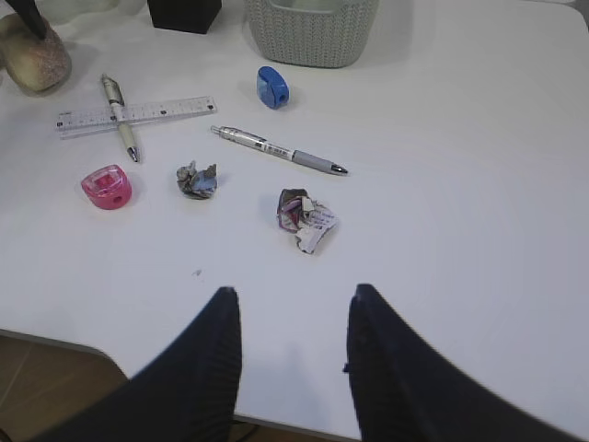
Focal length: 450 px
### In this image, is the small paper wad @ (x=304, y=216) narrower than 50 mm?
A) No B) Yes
B

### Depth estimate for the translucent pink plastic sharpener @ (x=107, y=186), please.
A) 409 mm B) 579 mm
A

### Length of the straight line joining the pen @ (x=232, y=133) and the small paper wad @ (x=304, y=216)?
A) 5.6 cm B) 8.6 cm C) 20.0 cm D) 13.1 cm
D

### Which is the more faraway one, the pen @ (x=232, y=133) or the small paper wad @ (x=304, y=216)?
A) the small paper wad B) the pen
B

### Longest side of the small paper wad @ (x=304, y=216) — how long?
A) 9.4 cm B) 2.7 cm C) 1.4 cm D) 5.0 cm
D

